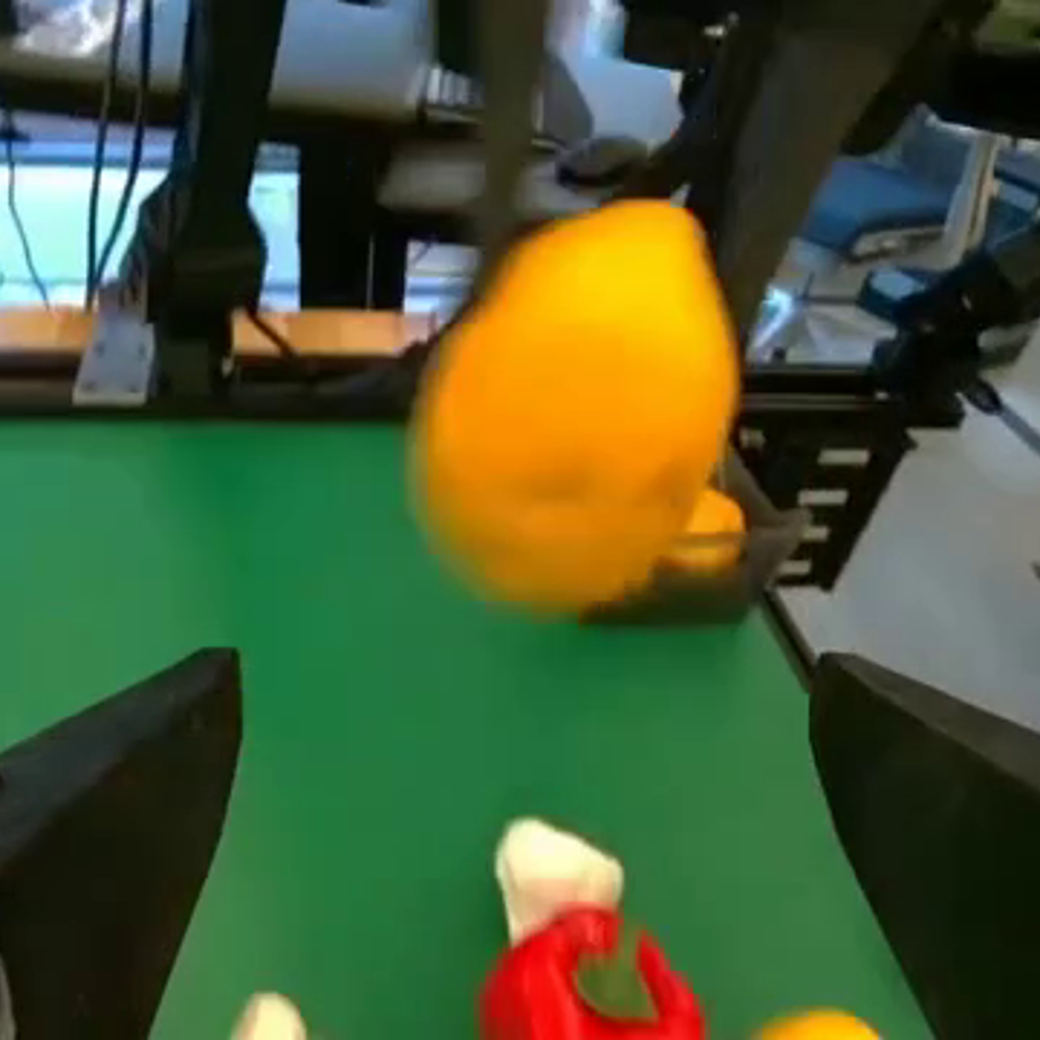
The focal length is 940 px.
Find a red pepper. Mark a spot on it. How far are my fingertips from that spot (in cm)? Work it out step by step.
Where the fingertips would meet: at (534, 692), depth ≈ 11.0 cm
Red pepper: at (585, 983), depth ≈ 32.7 cm
Forward = object depth - fingertip depth = 32.7 - 11.0 = 21.7 cm
Right of the fingertips ≈ 3.8 cm
Down from the fingertips ≈ 14.1 cm
Straight-line distance = √(forward² + right² + down²) = √(21.7² + 3.8² + 14.1²) = 26.2 cm
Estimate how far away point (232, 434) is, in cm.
68.3
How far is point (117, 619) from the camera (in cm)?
53.3
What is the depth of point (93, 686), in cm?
49.5
